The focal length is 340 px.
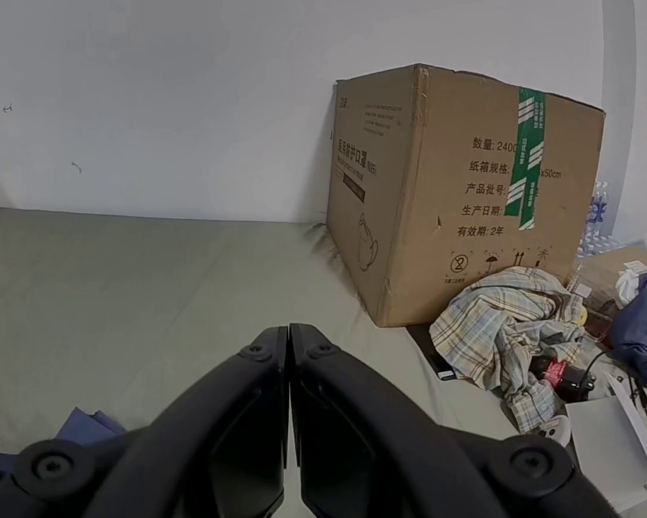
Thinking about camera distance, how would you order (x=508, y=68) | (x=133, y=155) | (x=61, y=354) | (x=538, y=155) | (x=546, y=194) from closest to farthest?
(x=61, y=354) < (x=538, y=155) < (x=546, y=194) < (x=133, y=155) < (x=508, y=68)

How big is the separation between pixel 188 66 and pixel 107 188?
517 millimetres

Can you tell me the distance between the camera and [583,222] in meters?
0.68

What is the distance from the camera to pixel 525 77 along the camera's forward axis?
109.7 centimetres

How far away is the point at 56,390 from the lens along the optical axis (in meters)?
0.38

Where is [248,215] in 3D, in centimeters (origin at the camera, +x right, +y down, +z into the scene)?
(-26.3, -14.9, 114.6)

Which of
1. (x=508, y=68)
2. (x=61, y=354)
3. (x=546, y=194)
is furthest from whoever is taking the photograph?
(x=508, y=68)

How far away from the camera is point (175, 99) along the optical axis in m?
0.92

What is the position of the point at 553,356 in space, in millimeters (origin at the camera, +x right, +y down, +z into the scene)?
(401, 192, 499)

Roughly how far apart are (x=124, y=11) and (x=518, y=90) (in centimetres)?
115.8

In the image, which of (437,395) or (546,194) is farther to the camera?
(546,194)

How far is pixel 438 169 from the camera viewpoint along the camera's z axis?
1.774 ft

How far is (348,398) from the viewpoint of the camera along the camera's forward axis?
76mm

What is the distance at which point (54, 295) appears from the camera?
572 millimetres

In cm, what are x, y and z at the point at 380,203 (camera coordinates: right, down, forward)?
(11.6, -11.0, 66.9)

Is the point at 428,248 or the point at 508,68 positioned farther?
the point at 508,68

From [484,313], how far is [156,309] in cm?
61.3

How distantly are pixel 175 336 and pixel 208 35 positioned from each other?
893mm

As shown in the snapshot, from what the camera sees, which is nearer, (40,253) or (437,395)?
(437,395)

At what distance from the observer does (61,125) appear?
86.8 centimetres

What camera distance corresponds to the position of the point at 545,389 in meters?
0.46

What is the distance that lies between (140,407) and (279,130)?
903 millimetres

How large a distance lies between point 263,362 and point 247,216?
1.10 m
